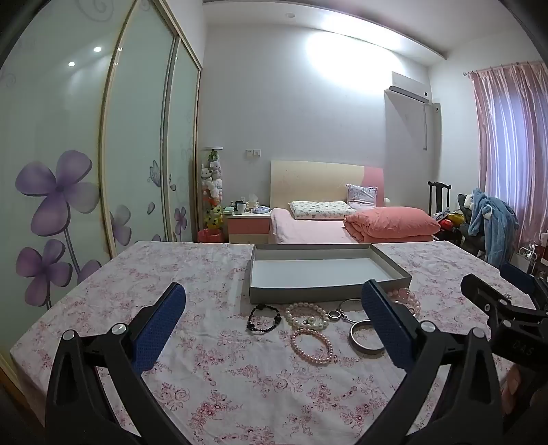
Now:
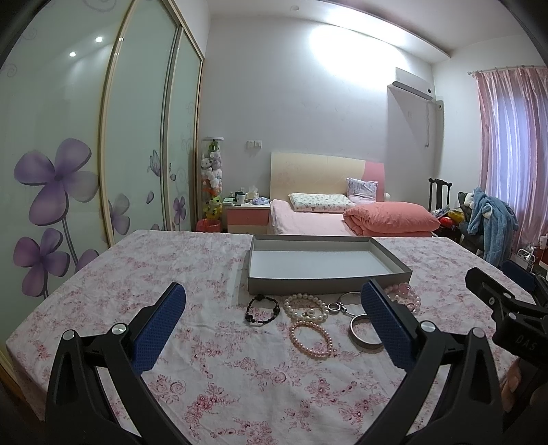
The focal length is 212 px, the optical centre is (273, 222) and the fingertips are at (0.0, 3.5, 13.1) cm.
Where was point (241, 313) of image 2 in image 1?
[243, 322]
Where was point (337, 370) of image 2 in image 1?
[338, 376]
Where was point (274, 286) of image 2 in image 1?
[275, 295]
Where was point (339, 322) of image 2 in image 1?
[340, 329]
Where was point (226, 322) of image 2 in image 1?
[229, 331]
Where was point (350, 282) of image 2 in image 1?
[351, 290]
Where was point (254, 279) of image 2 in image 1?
[256, 288]
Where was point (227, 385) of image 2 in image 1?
[230, 392]
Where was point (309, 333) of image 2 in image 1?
[309, 340]
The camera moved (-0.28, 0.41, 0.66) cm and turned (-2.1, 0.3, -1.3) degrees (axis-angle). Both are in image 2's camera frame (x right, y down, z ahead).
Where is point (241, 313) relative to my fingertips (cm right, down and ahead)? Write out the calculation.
Same point in image 1: (243, 322)
Lens distortion: small
Corrected for the turn = (243, 322) rotated by (2.1, -0.3, 1.3) degrees = (240, 312)
Shift in x = 240 - 241 = -1 px, too small to triangulate
Depth ≈ 29.8 cm
Right of the camera ≈ -4.8 cm
Down from the camera ≈ 13.9 cm
From the fingertips = (right, down, depth) - fingertips = (-4.8, 13.9, 29.8) - (0.0, 3.5, 13.1) = (-4.8, 10.4, 16.7) cm
Between the fingers? no
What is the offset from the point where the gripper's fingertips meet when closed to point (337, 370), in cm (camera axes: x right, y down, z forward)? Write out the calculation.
Same point in image 1: (338, 376)
Lens distortion: too large to triangulate
Depth ≈ 19.8 cm
Right of the camera ≈ 7.7 cm
Down from the camera ≈ 17.7 cm
From the fingertips = (right, down, depth) - fingertips = (7.7, 17.7, 19.8) - (0.0, 3.5, 13.1) = (7.7, 14.2, 6.7) cm
Between the fingers? no
